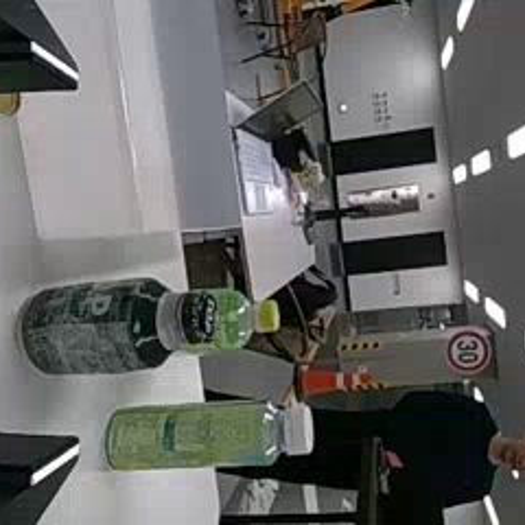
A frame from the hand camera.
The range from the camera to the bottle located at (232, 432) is 41 cm.
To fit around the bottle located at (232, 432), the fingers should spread 5 cm.
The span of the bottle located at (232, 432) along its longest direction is 18 cm.
